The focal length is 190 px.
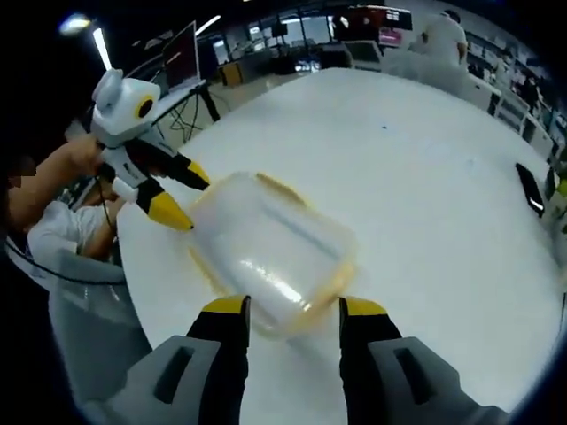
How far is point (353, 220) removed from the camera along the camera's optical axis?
228 mm

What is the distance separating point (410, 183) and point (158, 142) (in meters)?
0.36

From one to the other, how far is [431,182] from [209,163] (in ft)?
1.42

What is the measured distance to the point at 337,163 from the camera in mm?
293

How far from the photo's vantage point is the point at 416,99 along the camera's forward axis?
1.379 feet

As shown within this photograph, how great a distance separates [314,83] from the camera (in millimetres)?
601

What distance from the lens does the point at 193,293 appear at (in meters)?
0.21

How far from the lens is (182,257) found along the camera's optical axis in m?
0.25

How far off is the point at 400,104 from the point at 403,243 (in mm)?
451

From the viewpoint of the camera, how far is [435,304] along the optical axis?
0.471 ft

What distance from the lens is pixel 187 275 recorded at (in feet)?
0.75

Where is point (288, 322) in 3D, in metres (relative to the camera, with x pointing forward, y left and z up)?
(0.168, 0.002, -0.108)

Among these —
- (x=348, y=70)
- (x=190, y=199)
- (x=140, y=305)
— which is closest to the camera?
(x=140, y=305)

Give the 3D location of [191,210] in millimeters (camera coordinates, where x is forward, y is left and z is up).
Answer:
(296, 172, 10)

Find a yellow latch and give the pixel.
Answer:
(279, 188)

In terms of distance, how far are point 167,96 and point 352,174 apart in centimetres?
76.2

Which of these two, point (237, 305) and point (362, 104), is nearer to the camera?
point (237, 305)
